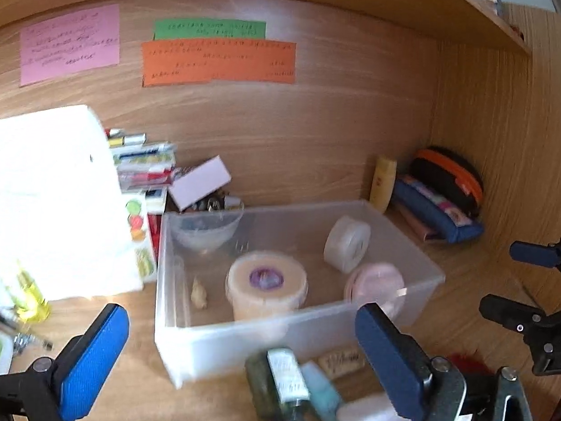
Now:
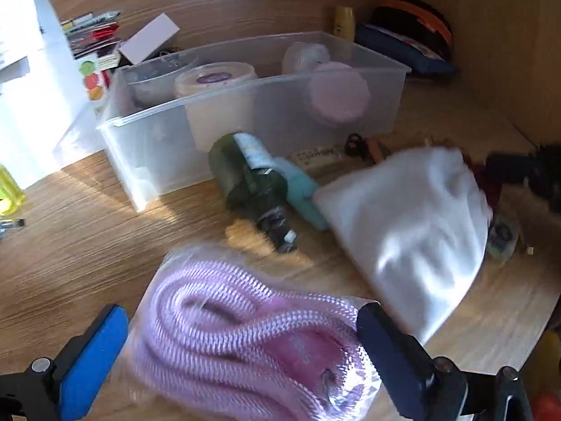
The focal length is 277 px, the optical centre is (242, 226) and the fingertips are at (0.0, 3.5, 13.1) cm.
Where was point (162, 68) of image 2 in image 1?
[208, 220]
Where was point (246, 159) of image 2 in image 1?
[279, 389]
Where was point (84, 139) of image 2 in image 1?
[120, 275]
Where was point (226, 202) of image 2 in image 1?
[256, 406]
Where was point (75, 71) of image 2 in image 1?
[120, 206]
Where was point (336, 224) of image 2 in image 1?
out of view
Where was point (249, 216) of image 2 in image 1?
out of view
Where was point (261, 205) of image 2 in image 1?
out of view
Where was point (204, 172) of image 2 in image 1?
[239, 367]
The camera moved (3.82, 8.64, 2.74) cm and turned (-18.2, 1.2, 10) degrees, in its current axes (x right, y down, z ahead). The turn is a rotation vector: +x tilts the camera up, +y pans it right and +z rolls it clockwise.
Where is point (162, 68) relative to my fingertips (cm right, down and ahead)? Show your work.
Same point in image 1: (208, 220)
Lens distortion: too large to triangulate
Estimated depth ≈ 26.7 cm
Right of the camera ≈ -9.0 cm
Down from the camera ≈ -17.9 cm
Offset = (right, down, depth) - fingertips = (-9.0, -17.9, 26.7) - (0.0, 3.5, 13.1) = (-9.0, -21.4, 13.6) cm
Would the fingertips close on that exact spot? no
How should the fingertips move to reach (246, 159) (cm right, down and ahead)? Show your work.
Same point in image 1: (279, 389)
Lens distortion: too large to triangulate
Estimated depth ≈ 16.5 cm
Right of the camera = (x - centre x) · depth / focal length = (246 - 242) · 16.5 / 277 = 0.2 cm
Down from the camera = (y - centre y) · depth / focal length = (159 - 226) · 16.5 / 277 = -4.0 cm
Offset = (right, down, depth) - fingertips = (0.2, -4.0, 16.5) - (0.0, 3.5, 13.1) = (0.2, -7.5, 3.4) cm
Would the fingertips close on that exact spot? no
